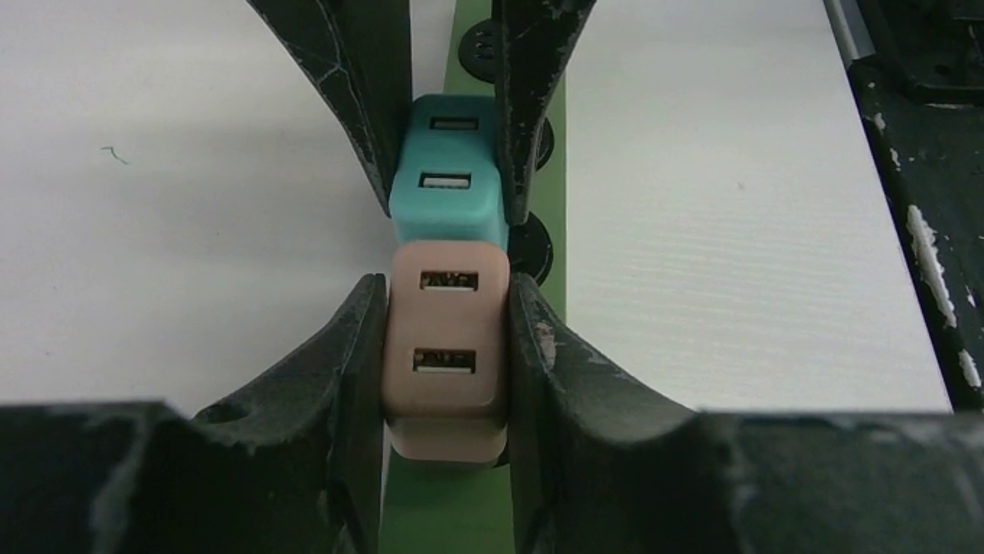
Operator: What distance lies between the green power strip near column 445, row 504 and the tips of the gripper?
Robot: 2.1 inches
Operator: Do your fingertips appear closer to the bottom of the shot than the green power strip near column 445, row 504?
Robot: no
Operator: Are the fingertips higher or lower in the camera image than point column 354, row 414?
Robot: higher
